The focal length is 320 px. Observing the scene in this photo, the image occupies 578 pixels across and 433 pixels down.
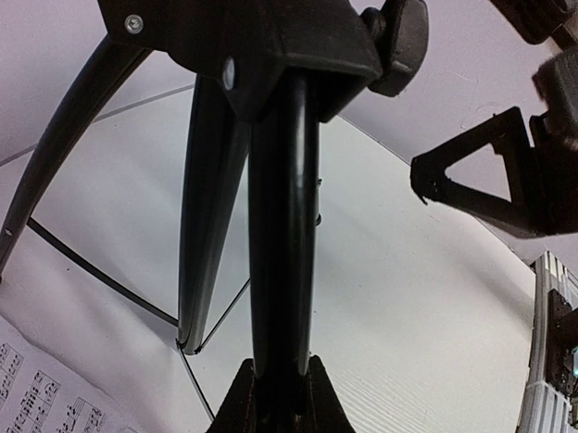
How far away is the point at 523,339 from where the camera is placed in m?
0.361

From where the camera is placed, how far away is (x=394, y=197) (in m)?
0.472

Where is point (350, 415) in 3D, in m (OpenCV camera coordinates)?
(0.057, 0.181, 0.244)

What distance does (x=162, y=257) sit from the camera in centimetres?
29.3

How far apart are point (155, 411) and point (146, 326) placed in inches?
2.97

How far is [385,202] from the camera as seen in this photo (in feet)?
1.500

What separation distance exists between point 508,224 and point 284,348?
0.117 meters

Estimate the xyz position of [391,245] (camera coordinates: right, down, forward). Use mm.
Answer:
(135, 39, 401)

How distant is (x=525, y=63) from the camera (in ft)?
1.217

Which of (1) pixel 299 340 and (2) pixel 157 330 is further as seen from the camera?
(2) pixel 157 330

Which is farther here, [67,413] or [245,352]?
[245,352]

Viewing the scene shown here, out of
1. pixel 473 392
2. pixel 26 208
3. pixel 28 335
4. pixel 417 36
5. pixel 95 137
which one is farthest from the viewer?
pixel 95 137

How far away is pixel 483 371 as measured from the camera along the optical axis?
12.16 inches

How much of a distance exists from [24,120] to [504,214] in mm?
497

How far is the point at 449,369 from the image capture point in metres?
0.300

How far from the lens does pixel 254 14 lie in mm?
47

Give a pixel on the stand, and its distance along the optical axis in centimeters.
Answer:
(284, 224), 5.9 centimeters

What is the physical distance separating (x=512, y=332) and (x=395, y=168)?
335 mm
